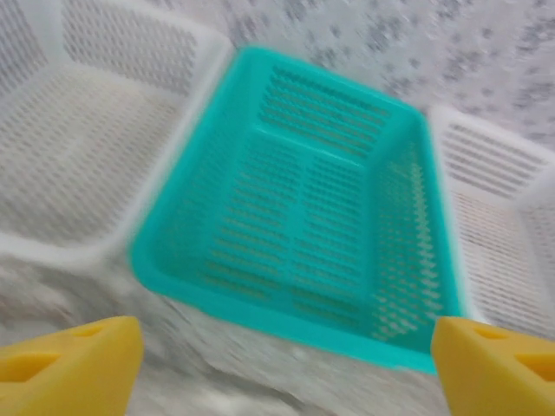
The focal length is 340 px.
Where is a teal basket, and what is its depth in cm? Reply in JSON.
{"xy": [296, 224], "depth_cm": 40.9}
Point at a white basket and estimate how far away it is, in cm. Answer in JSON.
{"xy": [108, 82], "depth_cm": 45.5}
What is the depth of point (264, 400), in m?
0.29
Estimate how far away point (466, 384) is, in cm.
7.8
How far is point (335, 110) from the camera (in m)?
0.47
